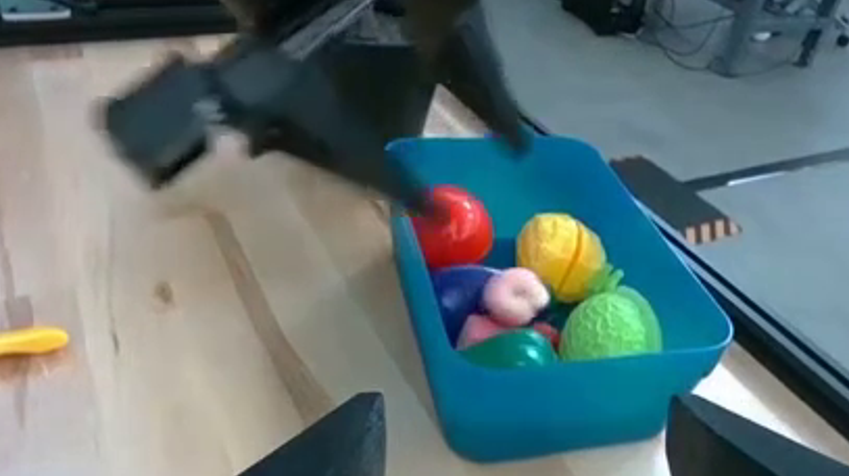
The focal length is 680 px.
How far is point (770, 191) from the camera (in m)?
2.300
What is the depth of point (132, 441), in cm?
28.4
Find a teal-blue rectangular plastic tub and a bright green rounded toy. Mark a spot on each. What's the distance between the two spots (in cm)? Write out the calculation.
Teal-blue rectangular plastic tub: at (583, 403), depth ~ 28.3 cm
Bright green rounded toy: at (612, 328), depth ~ 31.2 cm
Difference across the image ~ 3.5 cm
Depth difference = 31.2 - 28.3 = 2.9 cm
Distance = sqrt(difference across the image**2 + depth difference**2) = sqrt(3.5**2 + 2.9**2) = 4.5 cm
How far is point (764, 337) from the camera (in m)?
0.370
